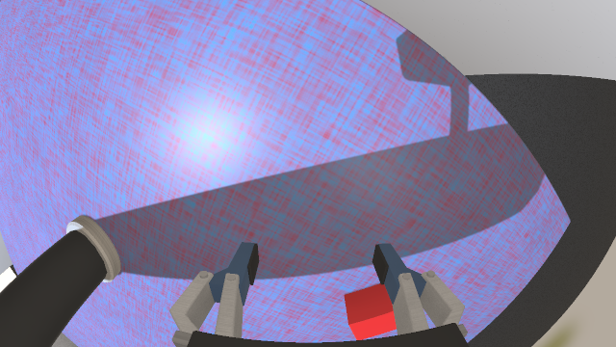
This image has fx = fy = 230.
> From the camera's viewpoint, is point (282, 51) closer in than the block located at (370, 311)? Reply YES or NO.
YES
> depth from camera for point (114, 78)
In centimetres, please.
~14.1 cm
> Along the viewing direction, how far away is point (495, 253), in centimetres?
~19.7 cm
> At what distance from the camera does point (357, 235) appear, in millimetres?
~184 mm
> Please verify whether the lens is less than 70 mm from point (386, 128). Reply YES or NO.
NO
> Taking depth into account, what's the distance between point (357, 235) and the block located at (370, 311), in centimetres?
~7.2 cm
